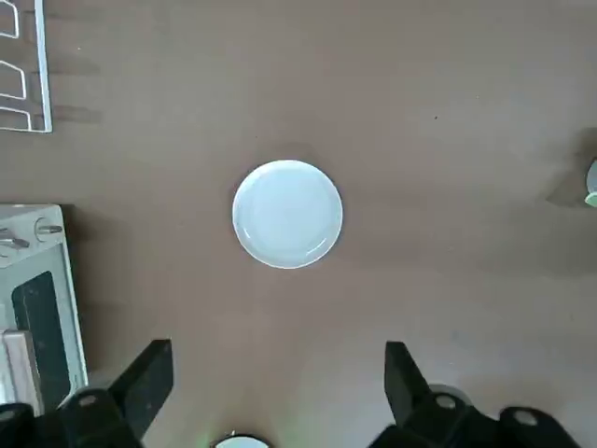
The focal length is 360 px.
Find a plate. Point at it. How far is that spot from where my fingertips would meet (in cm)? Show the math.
Where the fingertips would meet: at (281, 346), depth: about 15.6 cm
Plate: at (286, 205), depth: about 61.6 cm
Ahead = object depth - fingertip depth = 61.6 - 15.6 = 46.0 cm
Right of the fingertips: about -1.4 cm
Down from the fingertips: about -9.0 cm
Straight-line distance = sqrt(ahead^2 + right^2 + down^2) = sqrt(46.0^2 + (-1.4)^2 + (-9.0)^2) = 46.9 cm
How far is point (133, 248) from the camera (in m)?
0.640
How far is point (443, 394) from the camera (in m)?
0.096
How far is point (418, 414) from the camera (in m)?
0.092
